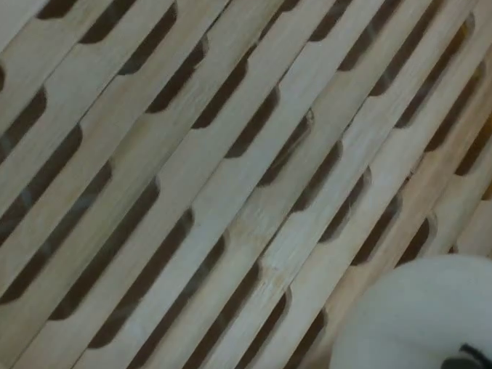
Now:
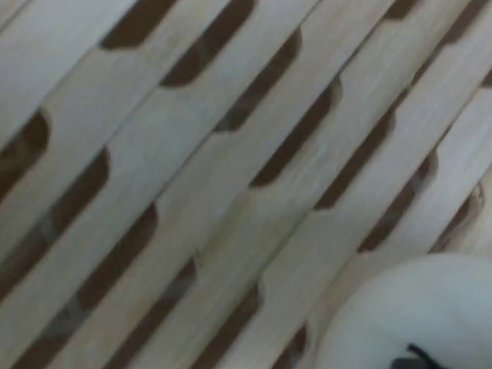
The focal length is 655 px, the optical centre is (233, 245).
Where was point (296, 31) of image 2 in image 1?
[174, 3]
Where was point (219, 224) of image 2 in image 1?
[125, 139]
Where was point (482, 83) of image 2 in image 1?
[310, 38]
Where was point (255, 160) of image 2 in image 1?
[149, 94]
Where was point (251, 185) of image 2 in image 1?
[147, 112]
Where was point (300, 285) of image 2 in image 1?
[184, 180]
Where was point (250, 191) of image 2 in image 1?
[146, 116]
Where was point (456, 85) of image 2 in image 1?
[292, 40]
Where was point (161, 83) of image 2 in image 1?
[80, 41]
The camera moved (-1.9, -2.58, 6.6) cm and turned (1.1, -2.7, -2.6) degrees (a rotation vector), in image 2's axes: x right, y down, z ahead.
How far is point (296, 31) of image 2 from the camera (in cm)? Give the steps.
Match in image 1: (174, 3)
Lens distortion: small
Without the rotation = (174, 3) rotated by (-1.1, 2.7, 2.6) degrees = (216, 16)
Disparity in x = 216 - 296 = -80 px
Pixels from centre = 216 - 233 = -17 px
Depth = (focal length * move right - pixels from centre * move ahead) / disparity = (655 * (-1.9) - (-17) * 6.6) / (-80) = (-1244.5 - (-112.2)) / (-80) = -1132.3 / (-80) = 14.2 cm
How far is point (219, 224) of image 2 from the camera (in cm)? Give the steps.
Match in image 1: (125, 139)
Lens distortion: small
Without the rotation = (125, 139) rotated by (-1.1, 2.7, 2.6) degrees = (161, 148)
Disparity in y = 148 - 224 = -76 px
Pixels from centre = 148 - 245 = -97 px
Depth = (focal length * move down - pixels from centre * move ahead) / disparity = (655 * (-2.58) - (-97) * 6.6) / (-76) = (-1689.9 - (-640.2)) / (-76) = -1049.7 / (-76) = 13.8 cm
